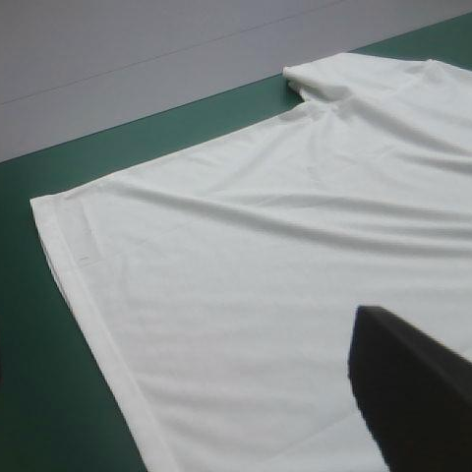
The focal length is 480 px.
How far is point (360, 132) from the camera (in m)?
0.61
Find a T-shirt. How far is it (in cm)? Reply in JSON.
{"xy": [214, 265], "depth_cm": 48.7}
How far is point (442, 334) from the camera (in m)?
0.41
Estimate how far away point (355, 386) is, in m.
0.12
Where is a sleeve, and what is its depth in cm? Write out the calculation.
Location: (335, 78)
Endpoints: (290, 83), (424, 66)
Apparent size = √((424 − 290)² + (83 − 66)²) = 135 px
Real size ≈ 19.5 cm
Distance = focal length × real size ÷ apparent size = 480 × 19.5 ÷ 135 = 69.3 cm
